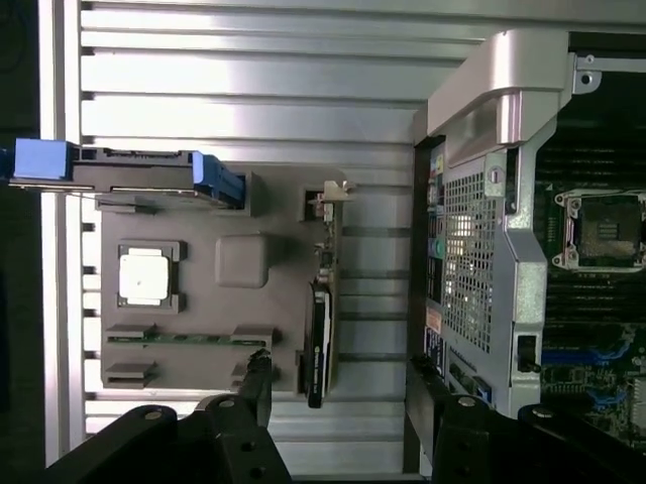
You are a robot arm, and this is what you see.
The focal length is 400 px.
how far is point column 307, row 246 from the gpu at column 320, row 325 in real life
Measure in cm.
9.4
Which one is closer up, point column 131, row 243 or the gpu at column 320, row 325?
gpu at column 320, row 325
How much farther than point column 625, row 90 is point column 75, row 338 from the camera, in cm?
13.0
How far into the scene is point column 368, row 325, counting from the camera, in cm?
37.7
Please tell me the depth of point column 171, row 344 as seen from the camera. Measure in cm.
36.0
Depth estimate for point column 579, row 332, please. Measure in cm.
36.1
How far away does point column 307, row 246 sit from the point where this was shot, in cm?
36.6
